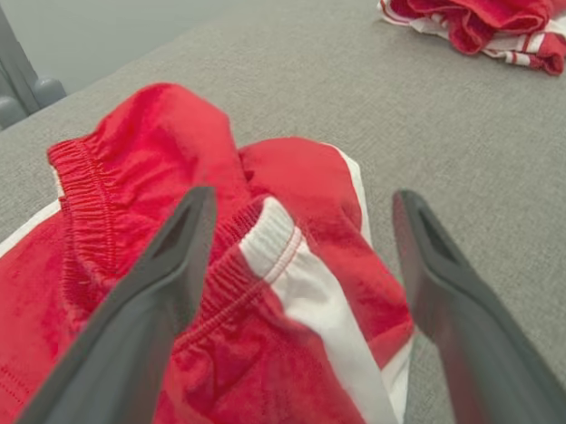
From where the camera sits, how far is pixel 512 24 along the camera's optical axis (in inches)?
13.08

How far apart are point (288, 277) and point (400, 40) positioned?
1.045ft

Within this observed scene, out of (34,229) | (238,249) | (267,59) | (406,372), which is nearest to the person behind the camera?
(238,249)

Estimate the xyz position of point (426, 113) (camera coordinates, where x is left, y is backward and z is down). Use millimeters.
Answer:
(-105, -315, -72)

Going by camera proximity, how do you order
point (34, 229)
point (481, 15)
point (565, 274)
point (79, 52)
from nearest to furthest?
point (565, 274)
point (34, 229)
point (481, 15)
point (79, 52)

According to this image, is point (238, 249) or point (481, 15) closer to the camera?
point (238, 249)

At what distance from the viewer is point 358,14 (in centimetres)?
43.4

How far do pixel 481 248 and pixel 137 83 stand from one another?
31.2 centimetres

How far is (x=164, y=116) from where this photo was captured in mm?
233

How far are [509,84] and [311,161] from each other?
0.715ft

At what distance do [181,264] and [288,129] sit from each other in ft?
0.80

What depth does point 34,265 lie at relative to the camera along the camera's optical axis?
242mm

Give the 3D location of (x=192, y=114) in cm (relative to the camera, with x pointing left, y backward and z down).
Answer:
(4.6, -22.4, -5.0)

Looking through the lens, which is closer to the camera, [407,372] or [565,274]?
[407,372]

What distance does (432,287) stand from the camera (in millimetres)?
79

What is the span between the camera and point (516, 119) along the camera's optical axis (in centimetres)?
31.0

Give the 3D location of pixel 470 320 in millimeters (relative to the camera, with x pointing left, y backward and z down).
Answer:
(-30, -71, 17)

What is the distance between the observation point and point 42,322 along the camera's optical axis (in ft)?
0.72

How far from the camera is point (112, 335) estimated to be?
0.220 feet

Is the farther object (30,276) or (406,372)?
(30,276)

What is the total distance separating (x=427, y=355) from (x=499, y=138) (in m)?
0.17

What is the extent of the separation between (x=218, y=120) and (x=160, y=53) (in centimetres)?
26.9

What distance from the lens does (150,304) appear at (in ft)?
0.24
